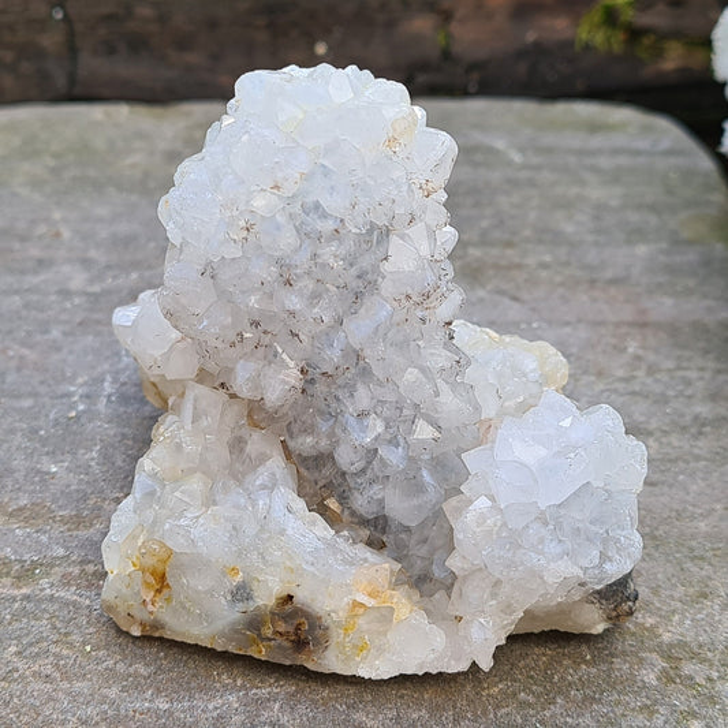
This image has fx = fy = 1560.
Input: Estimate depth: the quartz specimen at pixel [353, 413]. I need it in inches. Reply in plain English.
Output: I'd estimate 10.9 inches.
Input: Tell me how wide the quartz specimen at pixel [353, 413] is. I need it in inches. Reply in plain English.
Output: It's about 3.2 inches across.
